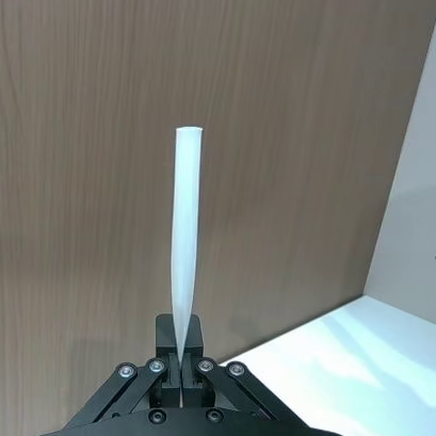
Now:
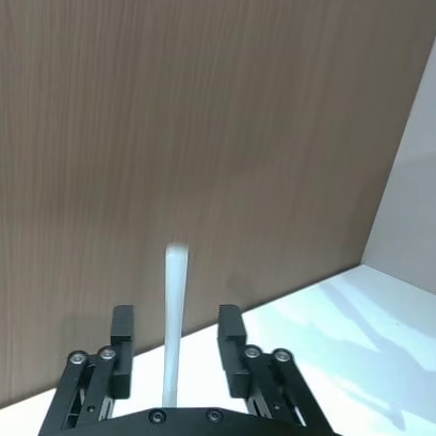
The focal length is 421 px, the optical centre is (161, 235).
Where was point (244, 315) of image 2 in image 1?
[248, 353]
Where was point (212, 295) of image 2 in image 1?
[215, 336]
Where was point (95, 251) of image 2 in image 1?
[100, 303]
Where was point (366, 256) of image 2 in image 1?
[368, 287]
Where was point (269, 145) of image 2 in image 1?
[264, 192]
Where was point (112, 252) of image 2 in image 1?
[116, 303]
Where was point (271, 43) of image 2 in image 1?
[261, 100]
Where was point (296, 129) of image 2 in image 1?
[290, 174]
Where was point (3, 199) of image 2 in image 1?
[14, 264]
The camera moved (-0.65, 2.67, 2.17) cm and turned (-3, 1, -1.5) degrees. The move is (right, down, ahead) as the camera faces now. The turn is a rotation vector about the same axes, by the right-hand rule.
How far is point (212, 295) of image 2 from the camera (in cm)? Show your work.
Match in image 1: (215, 336)
Lens distortion: small
Corrected for the turn = (215, 336) rotated by (3, -1, 1.5) degrees = (205, 314)
Shift in y = 314 - 295 = 19 px
Pixels from centre = 314 - 235 = 79 px
Depth = (focal length * move down - pixels from centre * move ahead) / shift = (421 * 2.67 - 79 * 2.17) / 19 = (1124.07 - 171.43) / 19 = 952.64 / 19 = 50.1 cm
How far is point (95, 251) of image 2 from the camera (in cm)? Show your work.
Match in image 1: (100, 303)
Lens distortion: small
Corrected for the turn = (100, 303) rotated by (3, -1, 1.5) degrees = (91, 279)
Shift in y = 279 - 251 = 28 px
Pixels from centre = 279 - 235 = 44 px
Depth = (focal length * move down - pixels from centre * move ahead) / shift = (421 * 2.67 - 44 * 2.17) / 28 = (1124.07 - 95.48) / 28 = 1028.59 / 28 = 36.7 cm
